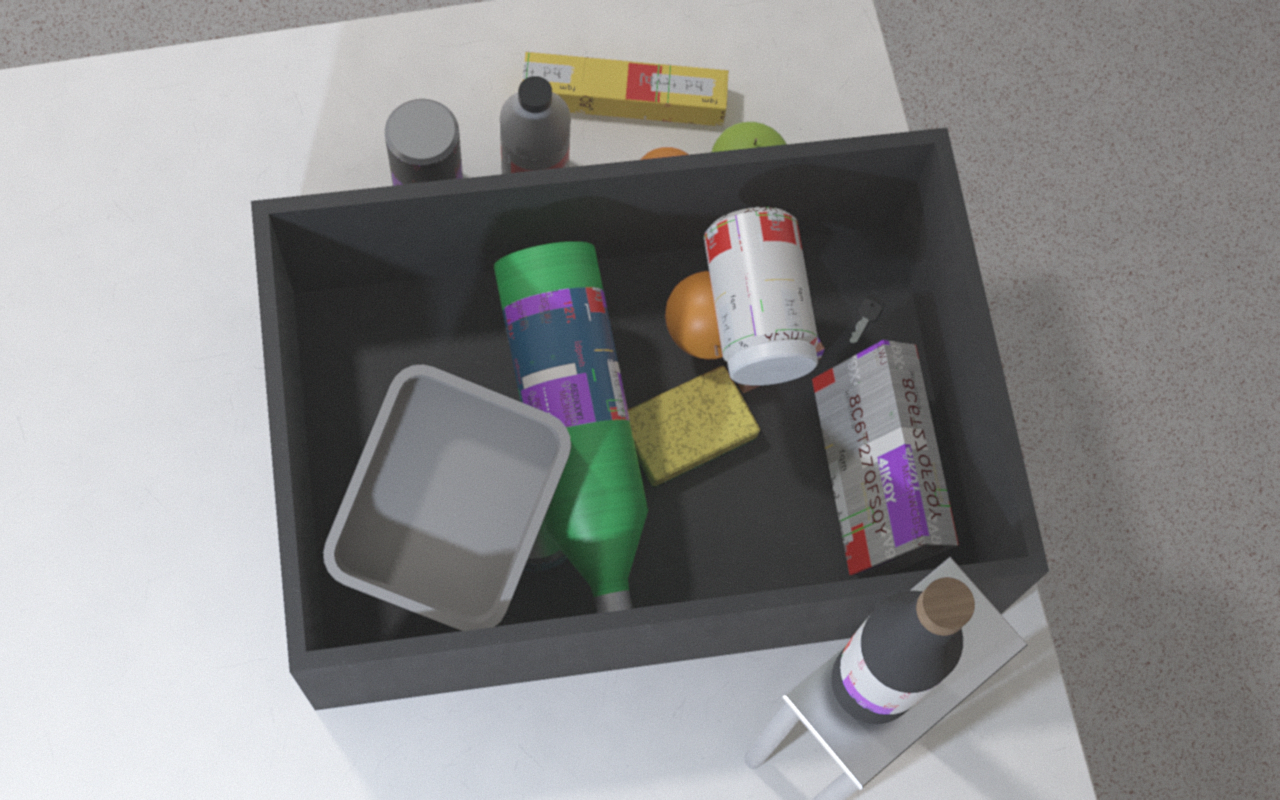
Is the can at 423,143 more than 0.8 m from where the picture was taken? Answer yes or no.
Yes
Please determine whether the bottle at 902,651 is closer to the camera than the point at 692,365. Answer yes or no.
Yes
Please give distance of the can at 423,143 from the sponge at 690,426. Round it.
0.3 m
